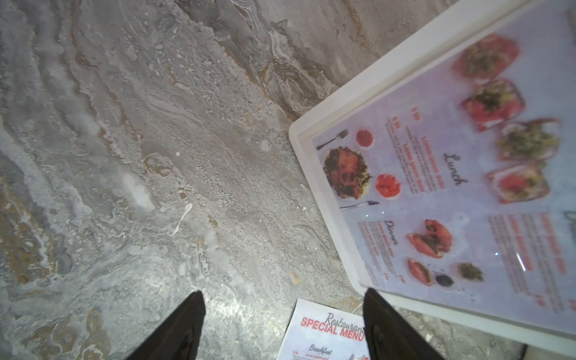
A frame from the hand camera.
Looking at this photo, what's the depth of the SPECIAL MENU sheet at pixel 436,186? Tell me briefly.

I'd say 124 millimeters.

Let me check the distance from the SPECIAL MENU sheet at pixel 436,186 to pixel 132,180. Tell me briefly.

I get 218 millimeters.

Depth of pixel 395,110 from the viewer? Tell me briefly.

About 126 millimeters.

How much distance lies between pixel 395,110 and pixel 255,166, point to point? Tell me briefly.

I'd say 118 millimeters.

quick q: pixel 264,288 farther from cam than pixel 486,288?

yes

